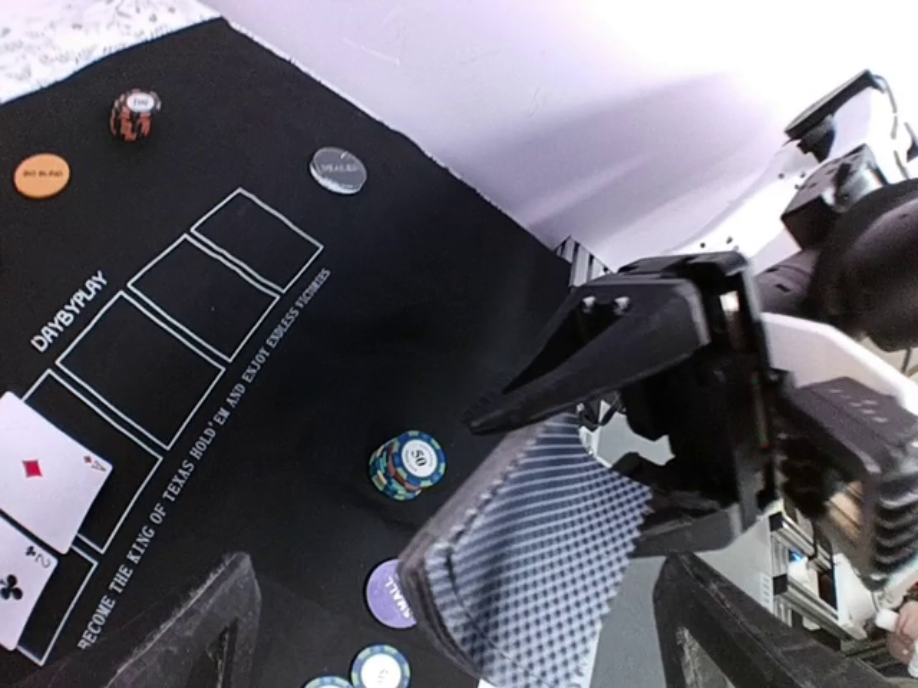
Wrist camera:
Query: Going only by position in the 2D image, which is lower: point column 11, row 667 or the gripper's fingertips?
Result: point column 11, row 667
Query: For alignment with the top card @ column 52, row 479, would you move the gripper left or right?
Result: left
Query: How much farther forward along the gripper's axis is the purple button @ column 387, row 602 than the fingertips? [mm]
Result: 119 millimetres
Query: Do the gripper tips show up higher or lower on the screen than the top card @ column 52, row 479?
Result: lower
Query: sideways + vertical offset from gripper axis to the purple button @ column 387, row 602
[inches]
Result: left: 1.7 inches, down: 7.4 inches
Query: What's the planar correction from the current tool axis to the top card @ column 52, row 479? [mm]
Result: left: 227 millimetres, down: 72 millimetres
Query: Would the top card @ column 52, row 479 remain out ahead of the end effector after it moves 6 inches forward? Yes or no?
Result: no
